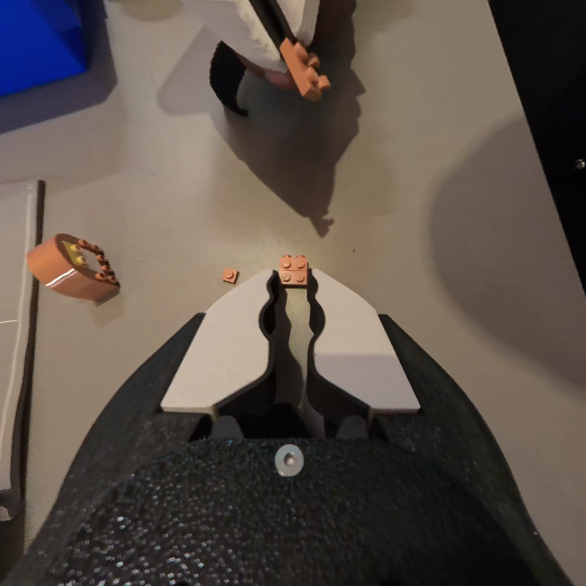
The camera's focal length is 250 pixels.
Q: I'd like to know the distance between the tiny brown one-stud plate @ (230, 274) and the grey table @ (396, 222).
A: 10.6 cm
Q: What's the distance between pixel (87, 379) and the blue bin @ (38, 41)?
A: 21.7 cm
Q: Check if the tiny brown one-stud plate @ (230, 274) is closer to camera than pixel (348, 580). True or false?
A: false
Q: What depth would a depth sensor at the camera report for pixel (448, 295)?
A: 14.1 cm
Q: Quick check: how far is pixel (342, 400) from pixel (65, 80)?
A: 28.6 cm
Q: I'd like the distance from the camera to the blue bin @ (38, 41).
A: 15.8 cm
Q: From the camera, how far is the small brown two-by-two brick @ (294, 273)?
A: 14.1 cm
